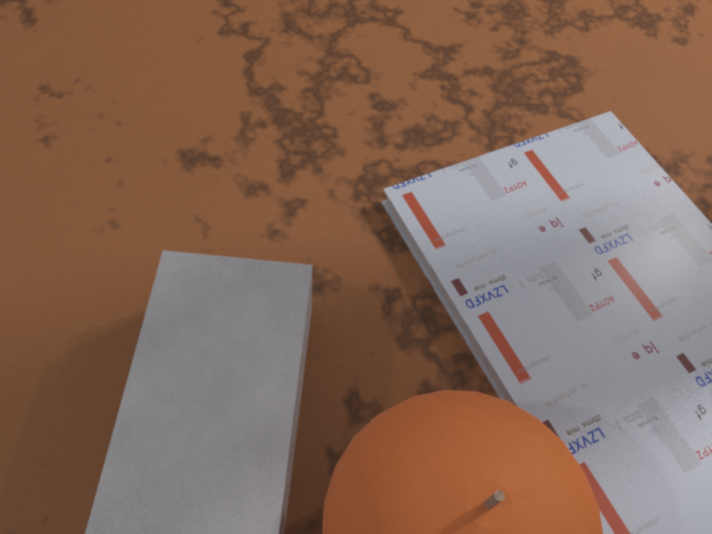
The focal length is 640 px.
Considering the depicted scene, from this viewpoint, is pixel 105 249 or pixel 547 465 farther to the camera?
pixel 105 249

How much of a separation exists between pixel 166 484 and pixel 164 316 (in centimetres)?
5.8

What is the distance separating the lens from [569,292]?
27.5 cm

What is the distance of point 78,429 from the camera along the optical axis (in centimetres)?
24.1

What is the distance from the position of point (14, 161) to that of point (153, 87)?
0.255 feet

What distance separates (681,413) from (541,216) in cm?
10.1

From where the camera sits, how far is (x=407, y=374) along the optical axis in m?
0.26

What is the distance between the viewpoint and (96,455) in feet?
0.78

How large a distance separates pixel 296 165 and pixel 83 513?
17.7cm

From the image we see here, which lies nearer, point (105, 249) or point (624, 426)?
point (624, 426)

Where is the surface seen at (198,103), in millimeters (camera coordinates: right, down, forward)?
(-82, -85, 332)

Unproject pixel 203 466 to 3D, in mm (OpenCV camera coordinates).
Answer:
(-48, 63, 200)

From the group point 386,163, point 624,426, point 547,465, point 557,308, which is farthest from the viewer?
point 386,163

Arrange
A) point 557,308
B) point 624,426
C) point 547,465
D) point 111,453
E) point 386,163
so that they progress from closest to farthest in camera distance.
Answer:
point 547,465, point 111,453, point 624,426, point 557,308, point 386,163

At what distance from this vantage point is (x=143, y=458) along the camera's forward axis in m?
0.20

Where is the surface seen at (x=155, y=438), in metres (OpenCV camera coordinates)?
(-0.064, 0.055, 0.204)

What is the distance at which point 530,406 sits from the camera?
247 millimetres

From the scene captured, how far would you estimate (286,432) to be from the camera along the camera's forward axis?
0.21 meters

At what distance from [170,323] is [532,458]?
0.13 m

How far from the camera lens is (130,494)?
0.638 ft

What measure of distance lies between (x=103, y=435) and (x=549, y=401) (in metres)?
0.17

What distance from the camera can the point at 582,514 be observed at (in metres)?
0.17

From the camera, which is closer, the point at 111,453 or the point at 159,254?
the point at 111,453
